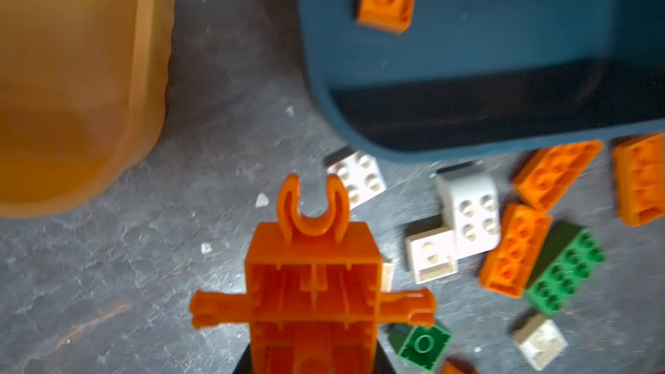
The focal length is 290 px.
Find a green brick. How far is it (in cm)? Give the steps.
Location: (572, 254)
Endpoints: (528, 300), (590, 231)
Span in the image = sqrt((590 - 528)**2 + (300 - 231)**2) = 93 px
True span ~ 6.7 cm
Depth = focal length * true span / span in the image = 290 * 6.7 / 93 = 20.9 cm
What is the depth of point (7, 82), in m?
0.160
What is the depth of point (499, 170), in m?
0.221
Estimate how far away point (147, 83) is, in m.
0.117
